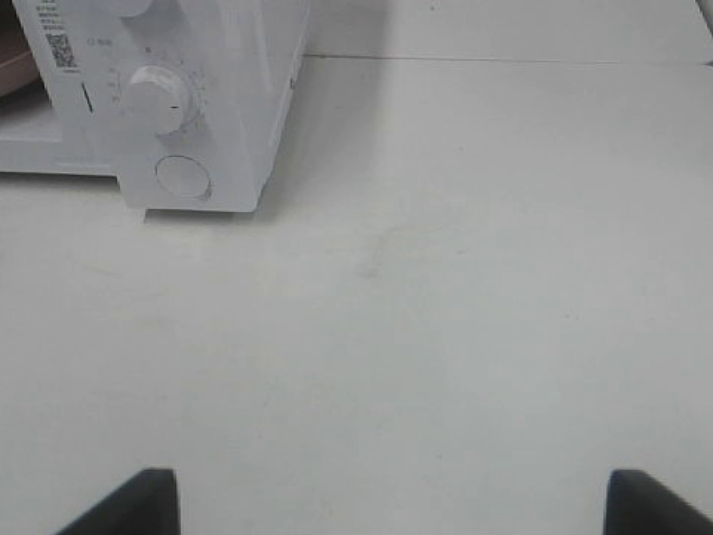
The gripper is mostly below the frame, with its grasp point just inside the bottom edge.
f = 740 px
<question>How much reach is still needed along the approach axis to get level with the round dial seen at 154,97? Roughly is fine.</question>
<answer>36 cm.</answer>
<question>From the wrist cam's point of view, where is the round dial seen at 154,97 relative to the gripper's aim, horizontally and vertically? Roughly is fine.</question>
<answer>Left by 13 cm / up by 4 cm.</answer>
